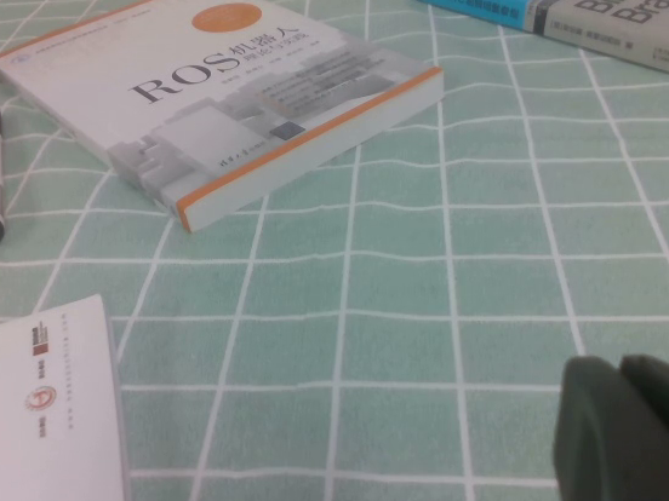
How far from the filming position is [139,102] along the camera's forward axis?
43.1 centimetres

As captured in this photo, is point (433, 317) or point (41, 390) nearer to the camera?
point (41, 390)

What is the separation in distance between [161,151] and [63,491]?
203 millimetres

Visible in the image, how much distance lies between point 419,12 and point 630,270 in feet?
0.968

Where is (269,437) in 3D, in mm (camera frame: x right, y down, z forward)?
(-23, 67, 259)

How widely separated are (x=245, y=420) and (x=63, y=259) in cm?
14.1

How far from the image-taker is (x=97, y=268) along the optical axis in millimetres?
342

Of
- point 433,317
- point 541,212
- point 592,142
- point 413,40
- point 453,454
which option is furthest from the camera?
point 413,40

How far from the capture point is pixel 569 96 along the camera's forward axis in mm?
435

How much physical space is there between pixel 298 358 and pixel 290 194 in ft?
0.375

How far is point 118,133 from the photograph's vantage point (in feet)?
1.337

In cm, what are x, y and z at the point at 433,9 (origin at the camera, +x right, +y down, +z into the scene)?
(7.1, -17.5, 54.0)

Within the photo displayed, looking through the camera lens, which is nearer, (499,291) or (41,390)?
(41,390)

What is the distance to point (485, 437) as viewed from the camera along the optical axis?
0.251 metres

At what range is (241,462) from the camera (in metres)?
0.251

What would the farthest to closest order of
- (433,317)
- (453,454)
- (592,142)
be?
(592,142)
(433,317)
(453,454)

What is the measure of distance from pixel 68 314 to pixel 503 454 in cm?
18.0

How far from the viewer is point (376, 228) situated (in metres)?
0.350

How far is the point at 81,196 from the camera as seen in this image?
15.29 inches

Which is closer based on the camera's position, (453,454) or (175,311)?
(453,454)

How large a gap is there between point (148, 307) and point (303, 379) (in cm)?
8.3

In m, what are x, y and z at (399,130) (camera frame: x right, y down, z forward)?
(0.037, -0.068, 0.418)

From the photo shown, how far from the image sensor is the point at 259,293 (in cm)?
31.9
